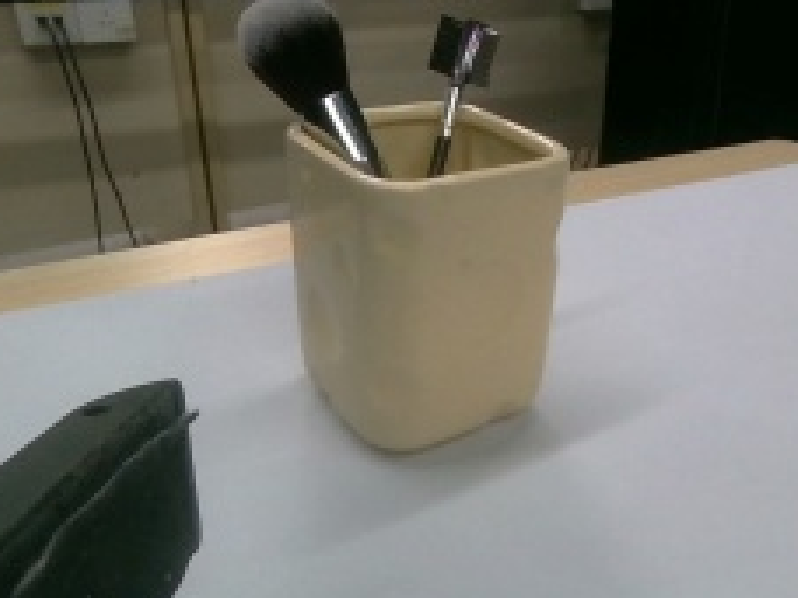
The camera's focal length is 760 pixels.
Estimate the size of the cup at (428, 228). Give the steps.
Physical size: about 13.4 cm
Edge pixels: (428, 106), (428, 445)
Apparent size = 445 - 106 = 339 px
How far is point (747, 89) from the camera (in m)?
1.429
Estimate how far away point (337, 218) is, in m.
0.244
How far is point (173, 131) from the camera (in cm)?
138.1
